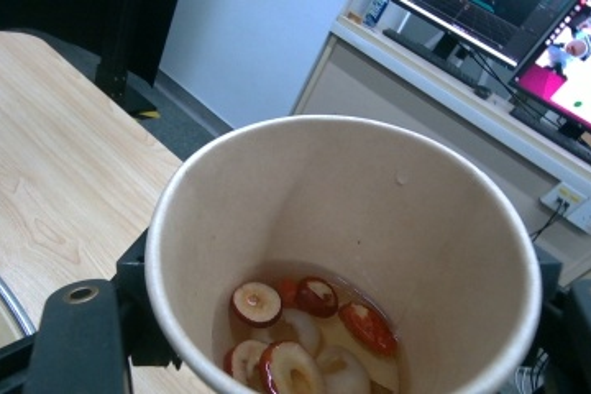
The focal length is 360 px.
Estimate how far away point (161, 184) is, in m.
0.418
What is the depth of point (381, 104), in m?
1.306
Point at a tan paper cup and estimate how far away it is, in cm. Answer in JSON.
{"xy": [332, 192], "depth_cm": 11.4}
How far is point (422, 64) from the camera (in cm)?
126.7
